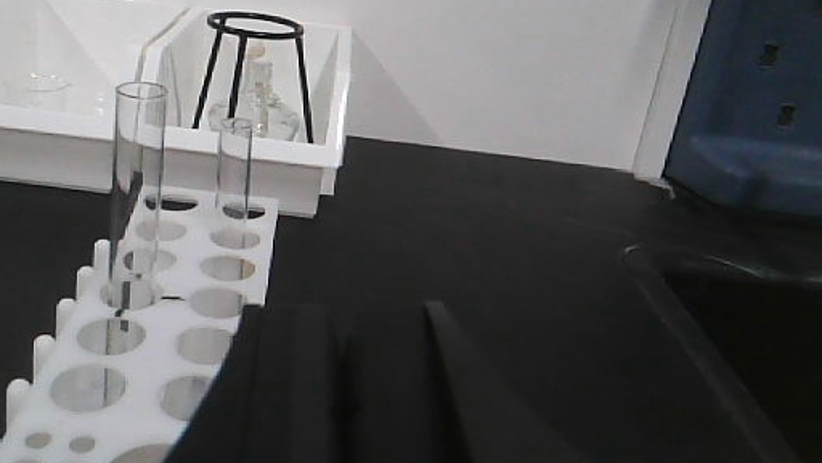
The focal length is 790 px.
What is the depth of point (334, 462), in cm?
7.9
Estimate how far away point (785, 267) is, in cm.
64.6
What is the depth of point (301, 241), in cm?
57.9
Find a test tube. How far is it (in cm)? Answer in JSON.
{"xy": [140, 103], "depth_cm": 28.9}
